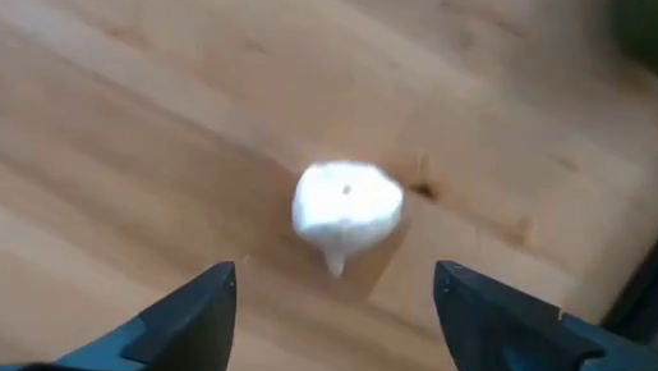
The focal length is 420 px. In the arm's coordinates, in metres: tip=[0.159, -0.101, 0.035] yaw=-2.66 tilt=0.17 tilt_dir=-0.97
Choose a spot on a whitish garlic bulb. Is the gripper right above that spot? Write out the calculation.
Whitish garlic bulb: at (349, 198)
Going straight down, the gripper lands at: (338, 252)
Offset right in the picture ≈ 0.003 m
Offset up in the picture ≈ 0.017 m
Picture right, in the arm's axes = (cos(yaw), sin(yaw)) = (cos(-2.66), sin(-2.66)) = (-0.886, -0.463)
Picture up, in the arm's axes = (-sin(yaw), cos(yaw)) = (0.463, -0.886)
Move = offset right × picture right + offset up × picture up = 0.003 × (-0.886, -0.463) + 0.017 × (0.463, -0.886) = (0.005, -0.016) m
Target = tip + move = (0.159, -0.101) + (0.005, -0.016) = (0.164, -0.117) m
Length of the move = √(0.005² + (-0.016)²) = 0.017 m
Lined up (within 0.02 m)? 0.017 < 0.02, so yes
